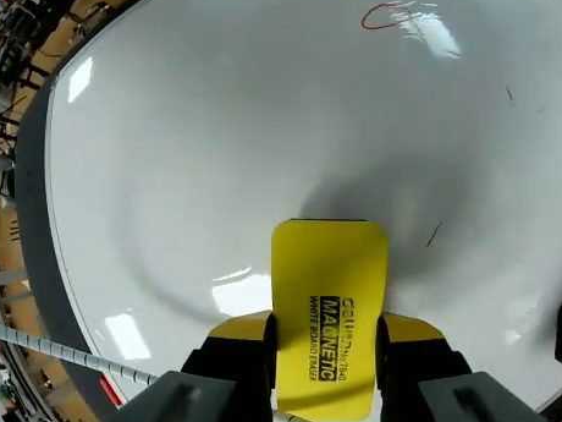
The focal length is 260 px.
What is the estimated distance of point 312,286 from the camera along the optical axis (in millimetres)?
101

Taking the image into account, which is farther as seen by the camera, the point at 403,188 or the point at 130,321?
the point at 130,321

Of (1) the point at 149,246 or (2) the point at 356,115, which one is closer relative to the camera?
(2) the point at 356,115

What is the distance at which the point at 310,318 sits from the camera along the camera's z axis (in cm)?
10.0

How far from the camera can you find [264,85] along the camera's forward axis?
0.155 m

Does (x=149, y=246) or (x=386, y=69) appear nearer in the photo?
(x=386, y=69)

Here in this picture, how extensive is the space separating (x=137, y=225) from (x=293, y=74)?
0.155m

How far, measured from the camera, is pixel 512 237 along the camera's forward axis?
0.122 meters

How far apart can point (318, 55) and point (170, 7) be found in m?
0.168

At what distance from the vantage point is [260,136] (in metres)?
0.155

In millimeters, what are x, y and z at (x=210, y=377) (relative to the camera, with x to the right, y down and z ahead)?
(-23, 49, 64)

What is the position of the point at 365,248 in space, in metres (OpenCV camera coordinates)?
(0.034, 0.015, 0.099)

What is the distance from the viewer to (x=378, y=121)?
0.462 ft

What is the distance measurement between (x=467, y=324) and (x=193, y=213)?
0.201m

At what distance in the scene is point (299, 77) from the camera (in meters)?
0.150

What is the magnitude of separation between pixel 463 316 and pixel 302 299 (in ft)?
0.394

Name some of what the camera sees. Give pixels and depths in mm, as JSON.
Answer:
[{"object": "eraser", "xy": [328, 313], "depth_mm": 99}]

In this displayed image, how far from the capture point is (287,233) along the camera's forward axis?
0.104 m
